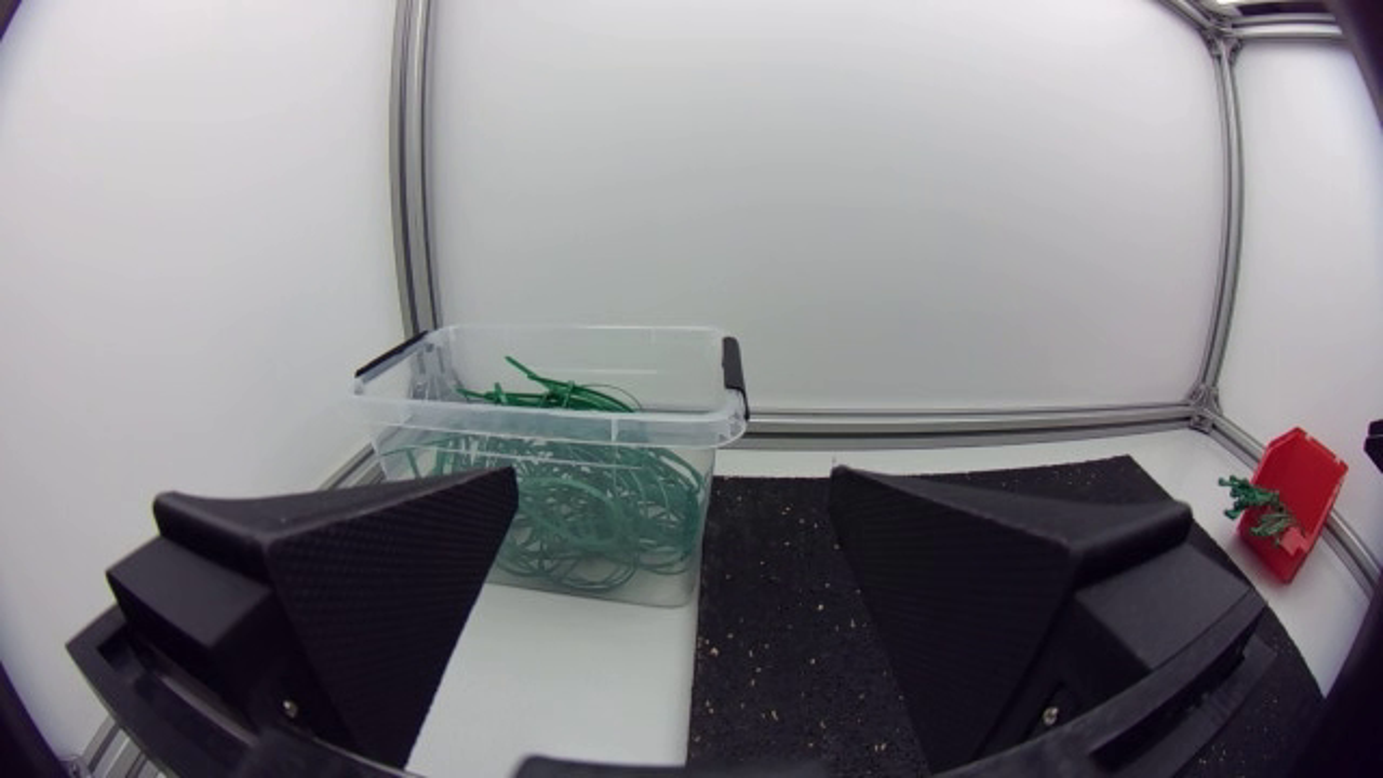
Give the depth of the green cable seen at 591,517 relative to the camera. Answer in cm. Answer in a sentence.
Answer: The green cable seen at 591,517 sits 30.8 cm from the camera.
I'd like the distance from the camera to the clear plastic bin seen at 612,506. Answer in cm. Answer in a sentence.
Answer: The range from the camera to the clear plastic bin seen at 612,506 is 30.1 cm.
